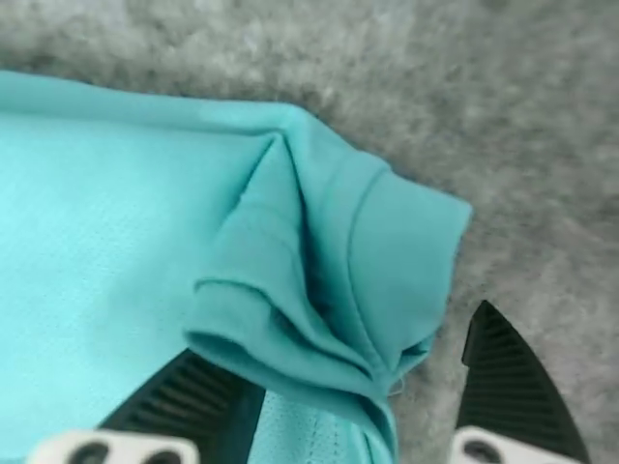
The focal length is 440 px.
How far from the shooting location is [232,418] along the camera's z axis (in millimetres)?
87

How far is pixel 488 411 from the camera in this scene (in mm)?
85

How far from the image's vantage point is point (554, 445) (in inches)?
2.96

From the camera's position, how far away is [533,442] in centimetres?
7.6

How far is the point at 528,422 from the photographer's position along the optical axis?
0.081 m

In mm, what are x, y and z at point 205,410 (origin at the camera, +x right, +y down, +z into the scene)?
(-19, 36, 86)

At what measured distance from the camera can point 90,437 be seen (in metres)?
0.071

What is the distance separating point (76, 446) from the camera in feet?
0.227

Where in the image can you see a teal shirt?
(146, 242)

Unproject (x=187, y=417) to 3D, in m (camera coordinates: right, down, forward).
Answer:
(-0.022, 0.036, 0.083)

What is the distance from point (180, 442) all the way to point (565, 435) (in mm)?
67

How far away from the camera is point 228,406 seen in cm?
8.9
